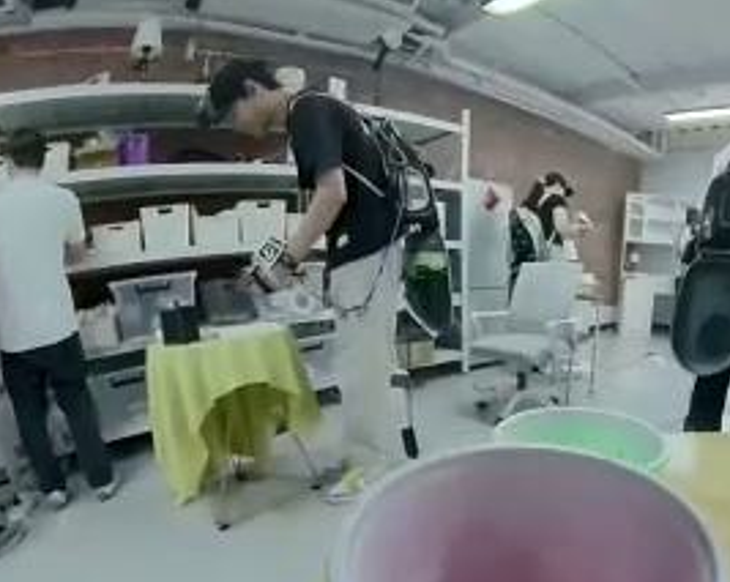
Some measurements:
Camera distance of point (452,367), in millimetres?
3418 millimetres
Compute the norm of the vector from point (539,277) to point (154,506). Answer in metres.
2.320 metres
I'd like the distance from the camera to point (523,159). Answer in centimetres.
437.7 centimetres
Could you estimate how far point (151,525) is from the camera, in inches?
60.0 inches
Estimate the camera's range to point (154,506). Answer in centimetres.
166.3 centimetres
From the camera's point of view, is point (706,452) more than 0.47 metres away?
No
